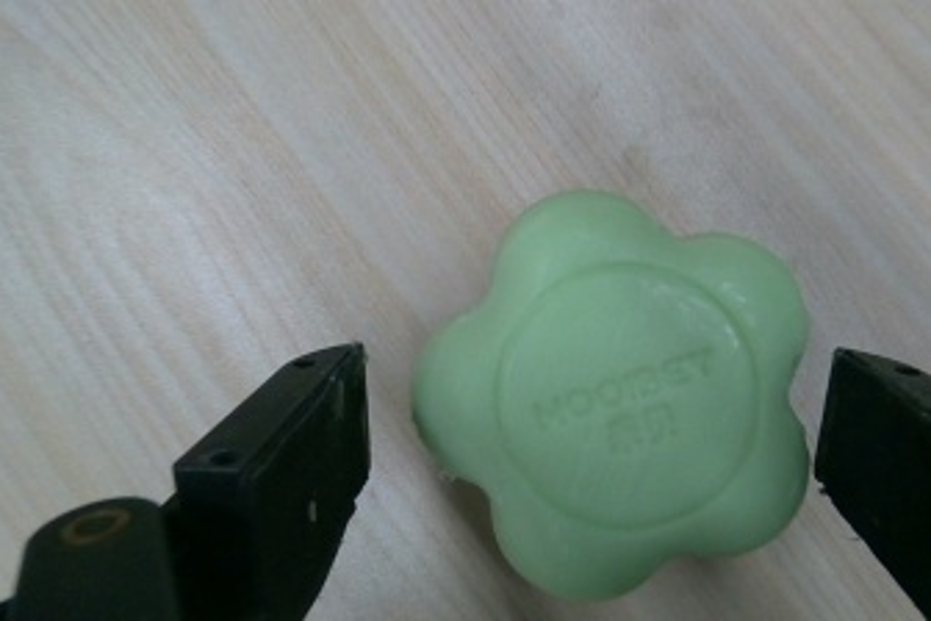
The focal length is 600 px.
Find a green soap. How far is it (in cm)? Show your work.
Pixel: (602, 408)
Endpoints: (610, 195), (610, 594)
Size in pixels = 594 - 195 = 399 px
Real size ~ 6.1 cm
Distance = focal length * real size / size in pixels = 600 * 6.1 / 399 = 9.2 cm
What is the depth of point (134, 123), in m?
0.122
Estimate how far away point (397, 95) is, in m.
0.123
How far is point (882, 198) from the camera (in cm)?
12.5
